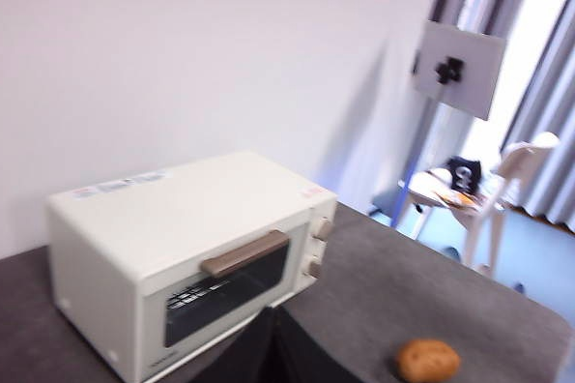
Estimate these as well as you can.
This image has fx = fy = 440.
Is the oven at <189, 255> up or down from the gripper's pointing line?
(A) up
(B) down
(B) down
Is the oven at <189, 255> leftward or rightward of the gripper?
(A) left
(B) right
(A) left
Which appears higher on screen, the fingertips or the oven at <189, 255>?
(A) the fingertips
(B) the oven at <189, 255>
(B) the oven at <189, 255>
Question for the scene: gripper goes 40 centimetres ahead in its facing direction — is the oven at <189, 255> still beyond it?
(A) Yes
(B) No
(B) No
